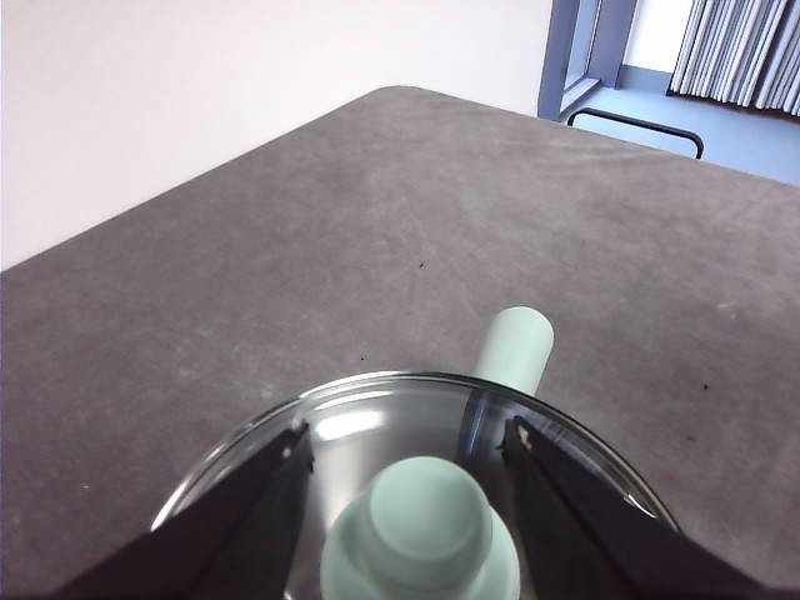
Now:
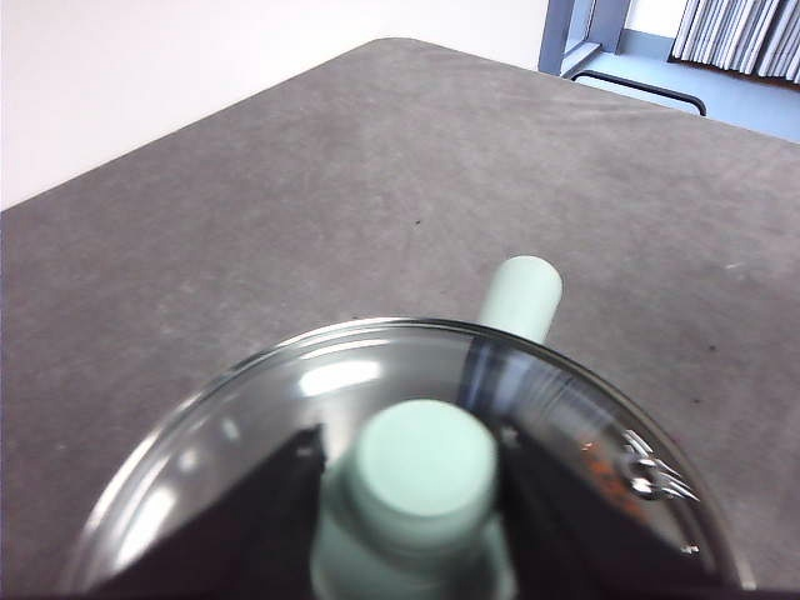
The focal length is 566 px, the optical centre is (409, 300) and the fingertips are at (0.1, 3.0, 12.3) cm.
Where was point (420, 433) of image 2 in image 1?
[421, 488]
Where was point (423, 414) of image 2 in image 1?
[423, 471]
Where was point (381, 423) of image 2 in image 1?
[387, 478]
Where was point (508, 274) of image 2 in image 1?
[502, 324]
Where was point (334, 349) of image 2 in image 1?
[344, 400]
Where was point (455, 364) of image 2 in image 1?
[455, 413]
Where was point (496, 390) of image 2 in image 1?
[494, 437]
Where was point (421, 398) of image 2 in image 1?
[422, 454]
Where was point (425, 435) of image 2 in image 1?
[423, 491]
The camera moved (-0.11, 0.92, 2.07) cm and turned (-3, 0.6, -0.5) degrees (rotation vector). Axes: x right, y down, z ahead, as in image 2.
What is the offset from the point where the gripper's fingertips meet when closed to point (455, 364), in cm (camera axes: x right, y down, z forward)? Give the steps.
Same point in image 1: (455, 413)
Lens distortion: small
With the camera's turn undone = (455, 413) rotated by (3, -0.6, 0.5) degrees = (448, 383)
Disparity in y = 383 - 364 = 19 px
Pixels from centre = 383 - 300 = 83 px
Depth = (focal length · move down - pixels from centre · move ahead) / disparity = (566 · 0.92 - 83 · 2.07) / 19 = (520.72 - 171.81) / 19 = 348.91 / 19 = 18.4 cm
Right of the camera = (x - centre x) · depth / focal length = (455 - 409) · 18.4 / 566 = 1.5 cm
Down from the camera = (y - centre y) · depth / focal length = (364 - 300) · 18.4 / 566 = 2.1 cm
Offset = (right, down, depth) - fingertips = (1.5, 2.1, 18.4) - (0.1, 3.0, 12.3) = (1.4, -0.9, 6.1) cm
If I closed now, would that point be between the fingertips? no
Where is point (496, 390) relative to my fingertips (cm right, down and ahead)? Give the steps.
Same point in image 1: (494, 437)
Lens distortion: small
With the camera's turn undone = (494, 437) rotated by (3, -0.6, 0.5) degrees = (486, 407)
Disparity in y = 407 - 390 = 17 px
Pixels from centre = 407 - 300 = 107 px
Depth = (focal length · move down - pixels from centre · move ahead) / disparity = (566 · 0.92 - 107 · 2.07) / 17 = (520.72 - 221.49) / 17 = 299.23 / 17 = 17.6 cm
Right of the camera = (x - centre x) · depth / focal length = (496 - 409) · 17.6 / 566 = 2.7 cm
Down from the camera = (y - centre y) · depth / focal length = (390 - 300) · 17.6 / 566 = 2.8 cm
Offset = (right, down, depth) - fingertips = (2.7, 2.8, 17.6) - (0.1, 3.0, 12.3) = (2.6, -0.2, 5.3) cm
If I closed now, would that point be between the fingertips? no
